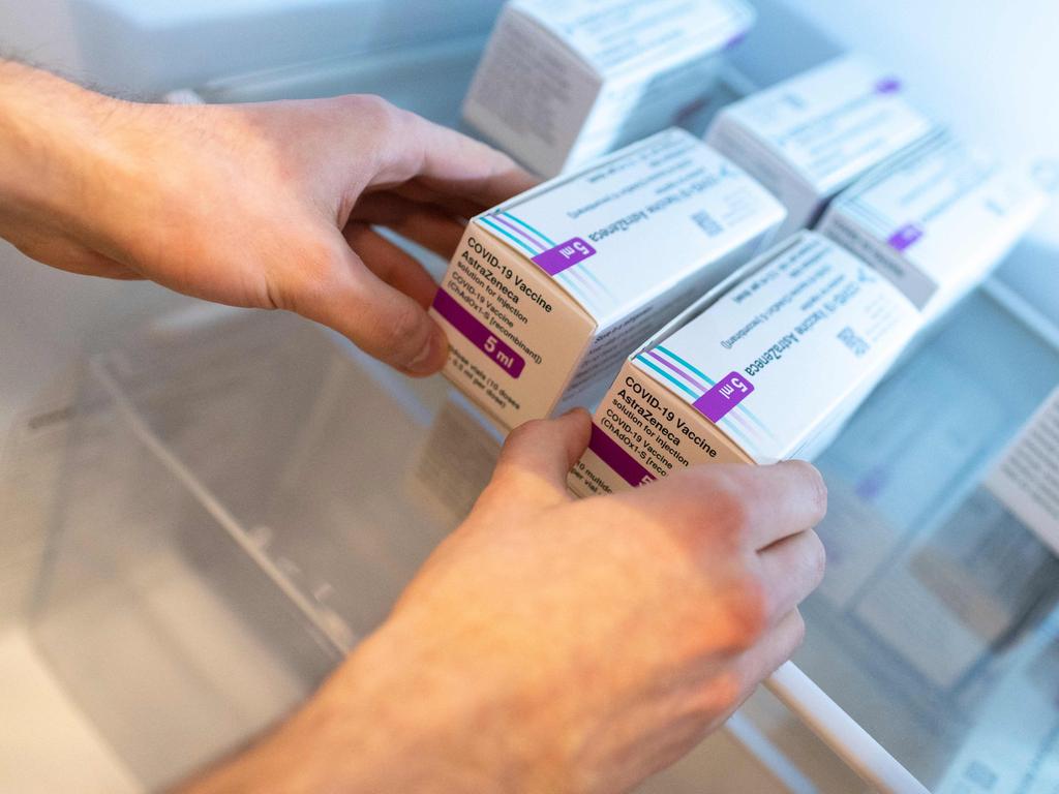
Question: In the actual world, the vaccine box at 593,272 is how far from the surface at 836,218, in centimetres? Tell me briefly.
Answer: roughly 12.5 cm

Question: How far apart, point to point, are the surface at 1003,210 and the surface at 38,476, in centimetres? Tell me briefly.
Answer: Somewhere around 37.6 cm.

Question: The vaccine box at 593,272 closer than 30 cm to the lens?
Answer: no

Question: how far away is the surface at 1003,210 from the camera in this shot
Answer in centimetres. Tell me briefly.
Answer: Approximately 54.6 cm.

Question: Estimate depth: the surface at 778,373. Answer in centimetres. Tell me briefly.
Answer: Depth: 44.1 cm.

